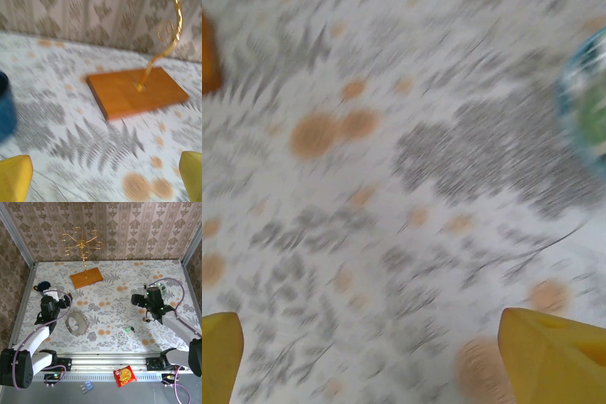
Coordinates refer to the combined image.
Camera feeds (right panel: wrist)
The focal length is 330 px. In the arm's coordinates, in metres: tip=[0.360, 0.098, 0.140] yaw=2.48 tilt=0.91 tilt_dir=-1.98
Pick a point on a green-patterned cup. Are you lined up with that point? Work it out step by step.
Green-patterned cup: pixel (604, 109)
Going straight down, the gripper lands at: (431, 340)
Offset right in the image ≈ 0.124 m
Offset up in the image ≈ 0.128 m
Image right, in the arm's axes = (cos(yaw), sin(yaw)) = (cos(2.48), sin(2.48)) = (-0.789, 0.614)
Image up, in the arm's axes = (-sin(yaw), cos(yaw)) = (-0.614, -0.789)
Move = offset right × image right + offset up × image up = 0.124 × (-0.789, 0.614) + 0.128 × (-0.614, -0.789) = (-0.176, -0.025) m
New position = tip + move = (0.360, 0.098) + (-0.176, -0.025) = (0.184, 0.073) m
Length of the move = √((-0.176)² + (-0.025)²) = 0.178 m
Lined up (within 0.02 m)? 0.178 ≥ 0.02, so no
